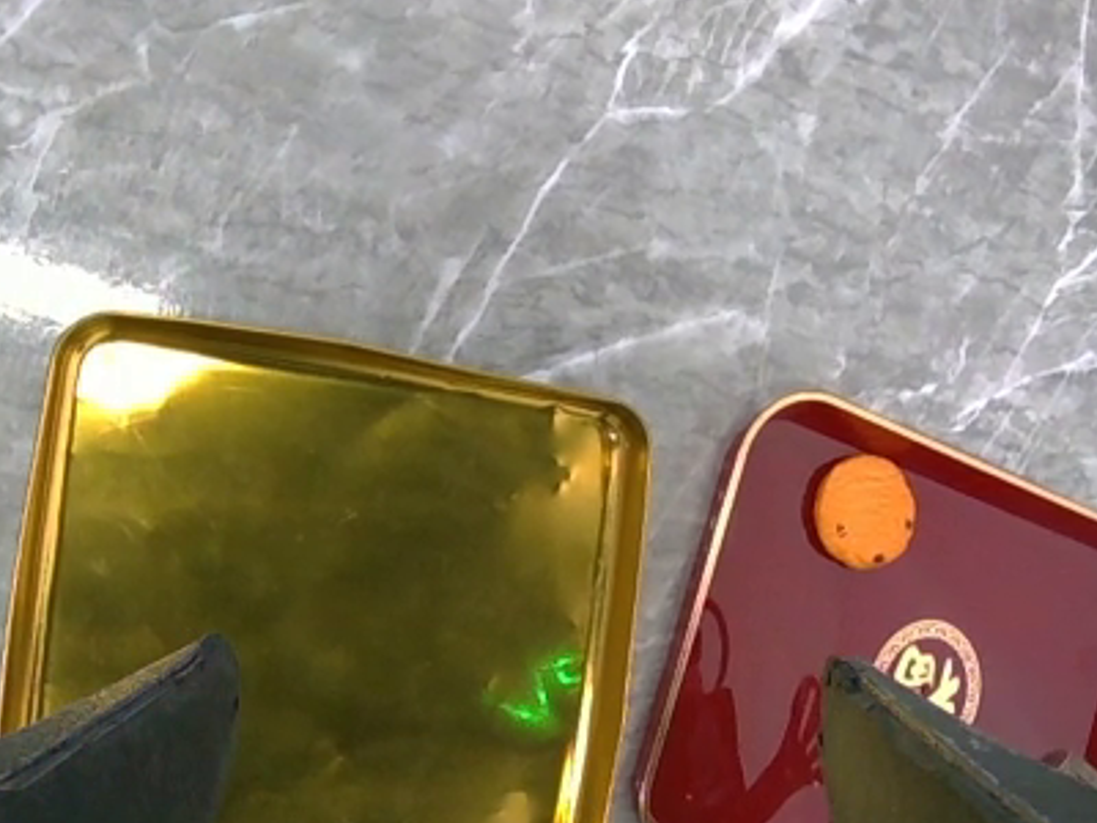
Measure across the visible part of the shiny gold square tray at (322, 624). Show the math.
True size ≈ 18.3 cm
Edge pixels: (10, 618), (626, 706)
Size in pixels = √((626 - 10)² + (706 - 618)²) = 622 px
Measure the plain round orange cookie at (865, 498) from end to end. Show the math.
True size ≈ 4.1 cm
Edge pixels: (865, 454), (865, 569)
Size in pixels = 569 - 454 = 115 px
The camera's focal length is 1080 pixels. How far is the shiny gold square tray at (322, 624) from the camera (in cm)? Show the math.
Depth = focal length · true size / size in pixels = 1080 · 18.3 / 622 = 31.8 cm
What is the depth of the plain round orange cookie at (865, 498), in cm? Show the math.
Depth = focal length · true size / size in pixels = 1080 · 4.1 / 115 = 38.5 cm
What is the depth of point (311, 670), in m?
0.317
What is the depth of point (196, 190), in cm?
29.6
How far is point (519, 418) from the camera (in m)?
0.336
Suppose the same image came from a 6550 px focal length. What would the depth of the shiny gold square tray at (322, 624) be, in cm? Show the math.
Depth = focal length · true size / size in pixels = 6550 · 18.3 / 622 = 192.7 cm
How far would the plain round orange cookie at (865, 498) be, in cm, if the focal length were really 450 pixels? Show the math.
Depth = focal length · true size / size in pixels = 450 · 4.1 / 115 = 16.0 cm
